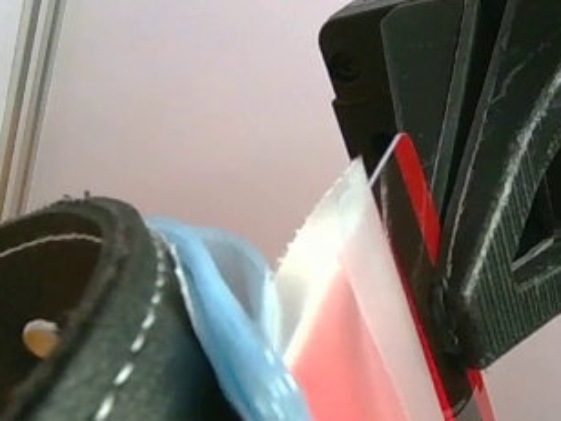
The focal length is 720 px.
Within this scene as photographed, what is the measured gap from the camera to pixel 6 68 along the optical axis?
85.3 cm

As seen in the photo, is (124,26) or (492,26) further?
(124,26)

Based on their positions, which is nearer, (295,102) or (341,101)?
(341,101)

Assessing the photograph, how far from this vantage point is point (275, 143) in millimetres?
789

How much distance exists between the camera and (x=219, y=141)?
0.813 metres

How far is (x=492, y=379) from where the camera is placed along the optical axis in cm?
73.6

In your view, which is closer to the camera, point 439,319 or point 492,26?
point 439,319

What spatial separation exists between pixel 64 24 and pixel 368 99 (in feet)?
2.471

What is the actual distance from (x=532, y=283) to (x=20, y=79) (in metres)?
0.832

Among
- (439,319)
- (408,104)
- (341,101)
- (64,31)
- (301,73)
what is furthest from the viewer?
(64,31)

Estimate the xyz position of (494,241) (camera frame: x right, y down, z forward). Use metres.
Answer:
(0.032, 0.005, 0.105)

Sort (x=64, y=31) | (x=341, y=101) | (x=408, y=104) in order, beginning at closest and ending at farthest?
(x=408, y=104) < (x=341, y=101) < (x=64, y=31)

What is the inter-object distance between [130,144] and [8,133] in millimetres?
144

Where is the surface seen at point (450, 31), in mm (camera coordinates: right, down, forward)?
(34, -35, 142)

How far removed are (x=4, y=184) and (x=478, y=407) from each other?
2.832ft

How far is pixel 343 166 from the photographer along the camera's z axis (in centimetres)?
76.5

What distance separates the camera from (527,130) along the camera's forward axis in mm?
114

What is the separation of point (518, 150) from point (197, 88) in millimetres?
722

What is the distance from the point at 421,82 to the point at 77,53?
77.6cm

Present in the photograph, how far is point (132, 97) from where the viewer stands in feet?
2.762

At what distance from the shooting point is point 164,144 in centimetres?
83.7

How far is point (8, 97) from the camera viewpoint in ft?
2.852

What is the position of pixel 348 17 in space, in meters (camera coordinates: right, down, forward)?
(0.016, -0.044, 0.167)
